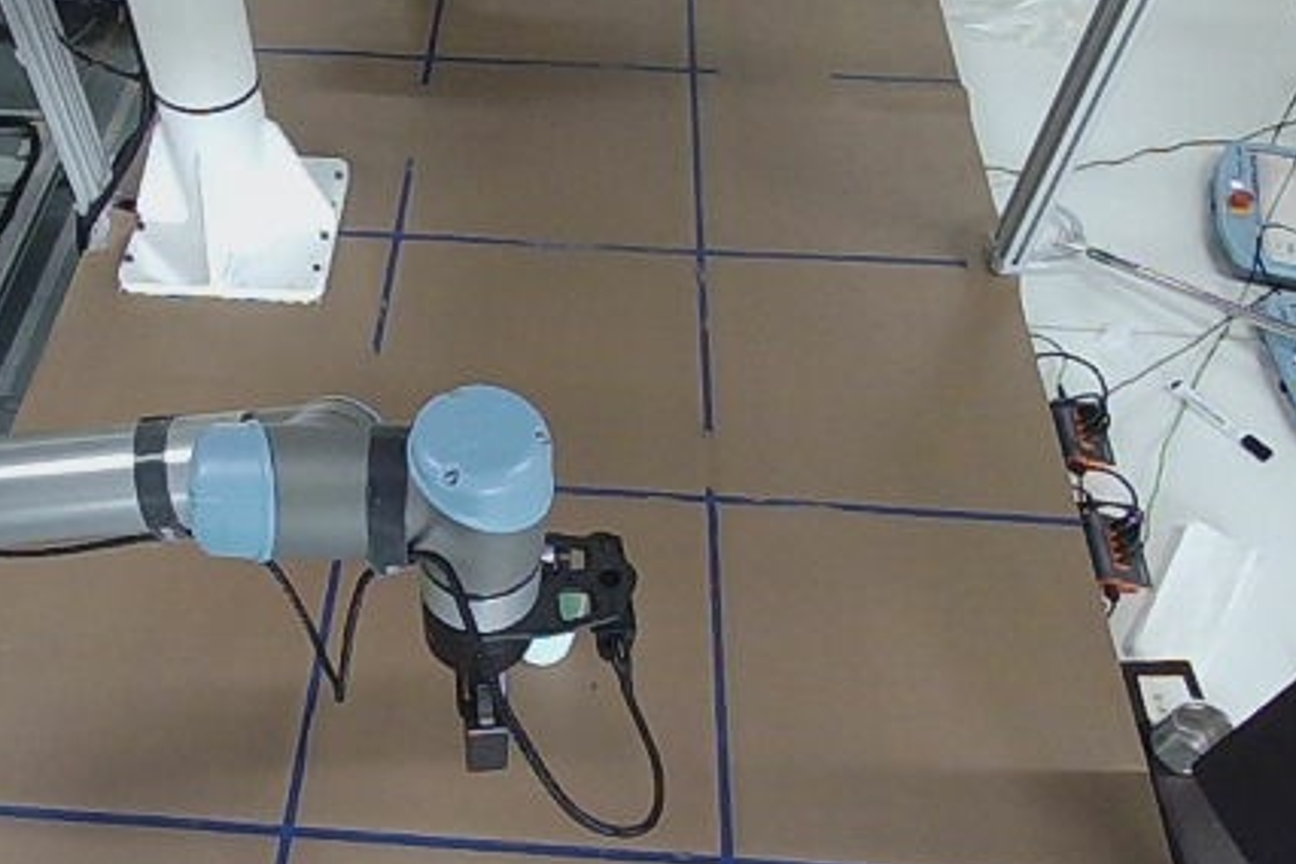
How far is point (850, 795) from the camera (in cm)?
104.6
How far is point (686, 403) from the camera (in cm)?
132.0
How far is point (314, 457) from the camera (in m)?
0.592
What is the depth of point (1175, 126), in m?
1.795
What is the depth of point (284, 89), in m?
1.663
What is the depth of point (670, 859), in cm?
100.9
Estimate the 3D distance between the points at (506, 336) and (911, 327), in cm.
50.3
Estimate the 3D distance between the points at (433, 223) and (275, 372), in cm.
32.4
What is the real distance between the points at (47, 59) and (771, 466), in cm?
93.9
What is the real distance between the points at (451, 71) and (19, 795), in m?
1.200
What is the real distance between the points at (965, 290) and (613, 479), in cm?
55.2
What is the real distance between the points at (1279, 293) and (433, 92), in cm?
122.8
